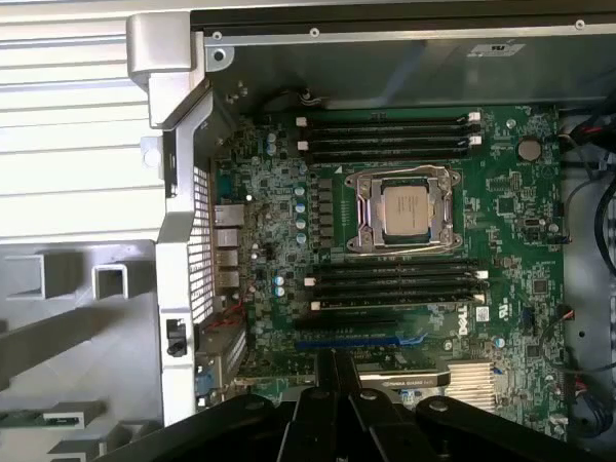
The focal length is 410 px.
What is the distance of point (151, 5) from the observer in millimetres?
375

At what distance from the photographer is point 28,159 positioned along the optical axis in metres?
0.379

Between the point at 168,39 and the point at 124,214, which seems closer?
the point at 168,39

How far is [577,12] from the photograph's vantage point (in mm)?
212

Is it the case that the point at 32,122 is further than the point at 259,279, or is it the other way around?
the point at 32,122

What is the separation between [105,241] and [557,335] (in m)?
0.421

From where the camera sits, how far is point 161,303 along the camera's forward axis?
0.207 metres

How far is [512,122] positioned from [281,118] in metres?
0.205

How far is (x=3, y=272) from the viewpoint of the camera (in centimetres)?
36.8

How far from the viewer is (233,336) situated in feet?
0.972

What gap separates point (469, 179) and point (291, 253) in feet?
0.562

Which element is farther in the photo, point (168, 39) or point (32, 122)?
point (32, 122)

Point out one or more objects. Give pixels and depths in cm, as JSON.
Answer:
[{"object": "grey holder", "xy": [42, 278], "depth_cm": 33.0}, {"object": "CPU socket", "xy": [406, 208], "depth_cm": 35.2}]

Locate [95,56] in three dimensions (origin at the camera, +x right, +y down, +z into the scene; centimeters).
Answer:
(-19.9, -16.4, 37.9)

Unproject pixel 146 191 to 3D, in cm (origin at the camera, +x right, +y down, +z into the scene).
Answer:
(-15.2, -3.7, 37.8)

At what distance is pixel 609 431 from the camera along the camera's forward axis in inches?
14.02

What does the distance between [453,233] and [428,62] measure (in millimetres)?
154

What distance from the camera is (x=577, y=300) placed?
35.8cm
